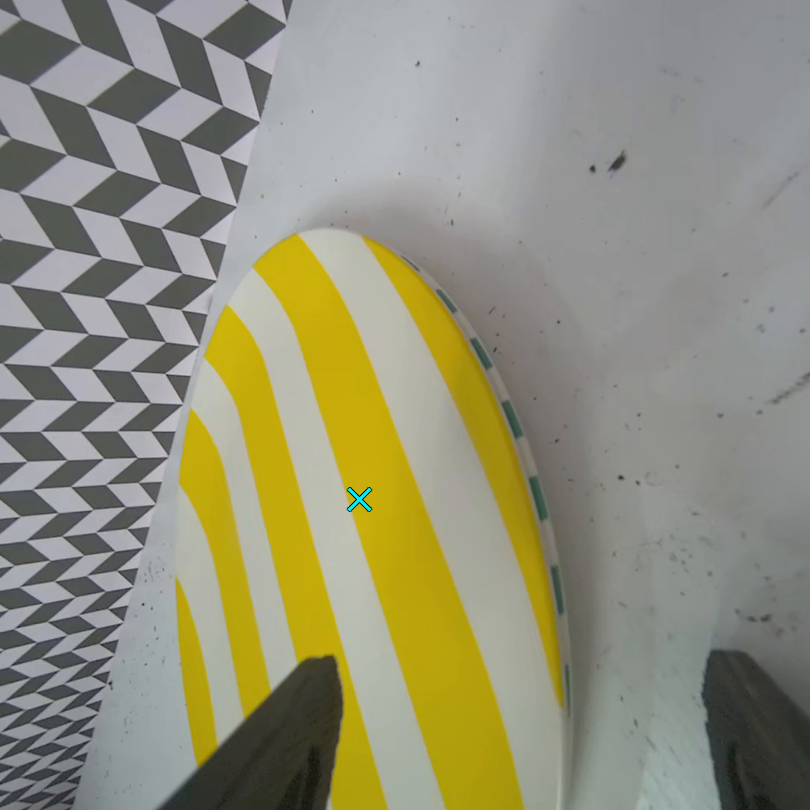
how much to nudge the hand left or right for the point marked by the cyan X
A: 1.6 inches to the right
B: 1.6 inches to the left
B

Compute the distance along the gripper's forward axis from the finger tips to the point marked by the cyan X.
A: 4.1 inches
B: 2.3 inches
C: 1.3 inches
B

